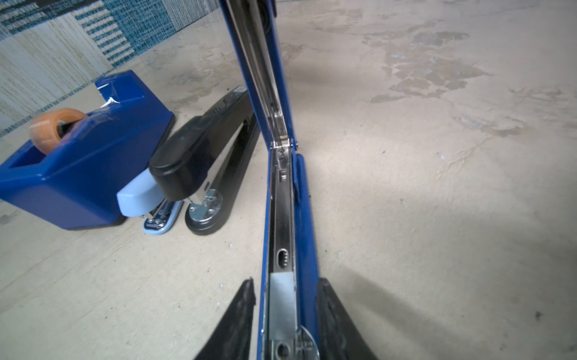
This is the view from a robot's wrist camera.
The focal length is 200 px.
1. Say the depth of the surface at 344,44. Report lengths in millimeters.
The camera is 306 mm from the surface at 344,44.
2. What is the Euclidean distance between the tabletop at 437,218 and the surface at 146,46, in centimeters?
Around 74 cm.
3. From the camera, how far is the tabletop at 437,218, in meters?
The depth is 0.13 m.
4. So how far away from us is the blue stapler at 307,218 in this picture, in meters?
Looks like 0.14 m.
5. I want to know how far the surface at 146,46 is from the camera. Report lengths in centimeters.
It's about 56 cm away.
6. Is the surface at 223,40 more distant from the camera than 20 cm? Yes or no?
yes
